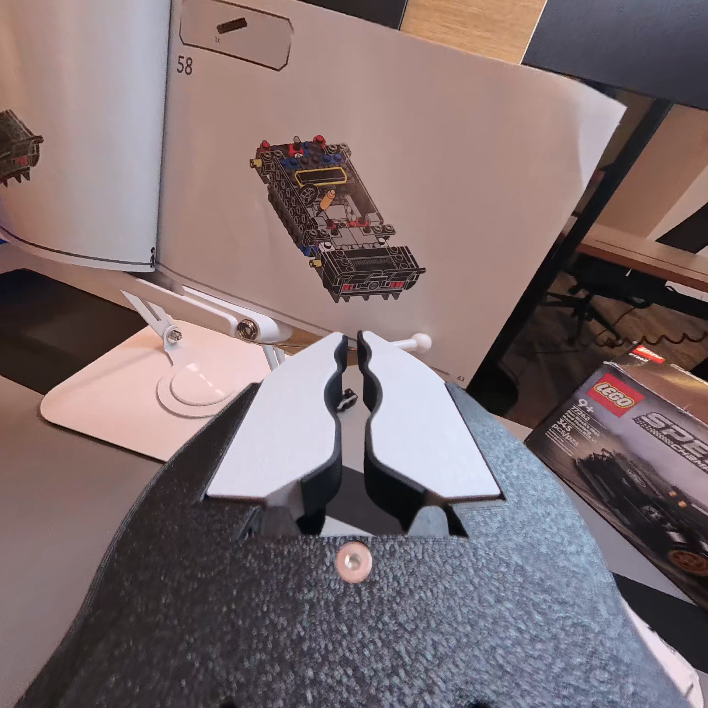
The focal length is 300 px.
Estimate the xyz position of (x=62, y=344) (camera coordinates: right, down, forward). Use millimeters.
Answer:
(-312, -10, 318)

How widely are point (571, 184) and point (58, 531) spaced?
34.6cm

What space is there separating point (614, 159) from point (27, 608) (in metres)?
1.420

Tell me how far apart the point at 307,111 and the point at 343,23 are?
0.031 m

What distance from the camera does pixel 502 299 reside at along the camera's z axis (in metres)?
0.127

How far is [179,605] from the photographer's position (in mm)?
45

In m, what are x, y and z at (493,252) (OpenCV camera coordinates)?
(0.058, -0.042, 0.123)

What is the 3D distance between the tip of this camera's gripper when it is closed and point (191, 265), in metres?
0.096

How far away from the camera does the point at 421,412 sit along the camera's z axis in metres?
0.084

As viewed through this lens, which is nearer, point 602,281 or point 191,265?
point 191,265

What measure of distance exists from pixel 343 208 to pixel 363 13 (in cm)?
7.0

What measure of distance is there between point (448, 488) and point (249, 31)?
7.24 inches

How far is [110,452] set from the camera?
24.6 centimetres

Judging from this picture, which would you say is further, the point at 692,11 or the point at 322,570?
the point at 692,11

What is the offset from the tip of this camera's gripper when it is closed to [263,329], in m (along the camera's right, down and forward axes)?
(-0.047, -0.005, 0.011)

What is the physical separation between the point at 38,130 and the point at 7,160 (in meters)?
0.021

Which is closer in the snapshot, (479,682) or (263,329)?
(479,682)

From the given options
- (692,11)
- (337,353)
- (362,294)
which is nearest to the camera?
(337,353)

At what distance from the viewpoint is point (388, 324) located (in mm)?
143

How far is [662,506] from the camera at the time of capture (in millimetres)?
249

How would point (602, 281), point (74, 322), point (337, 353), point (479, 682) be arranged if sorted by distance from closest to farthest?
1. point (479, 682)
2. point (337, 353)
3. point (74, 322)
4. point (602, 281)

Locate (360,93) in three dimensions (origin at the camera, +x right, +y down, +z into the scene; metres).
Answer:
(0.003, -0.105, 0.119)

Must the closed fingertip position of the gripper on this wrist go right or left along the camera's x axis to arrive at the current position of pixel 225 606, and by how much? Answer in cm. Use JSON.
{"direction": "left", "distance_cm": 1.9}

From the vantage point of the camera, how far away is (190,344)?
13.77 inches

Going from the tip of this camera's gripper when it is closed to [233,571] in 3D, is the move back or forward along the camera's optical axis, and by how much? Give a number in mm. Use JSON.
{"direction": "back", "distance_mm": 96}

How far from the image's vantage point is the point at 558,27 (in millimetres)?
187

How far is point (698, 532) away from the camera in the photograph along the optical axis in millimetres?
234
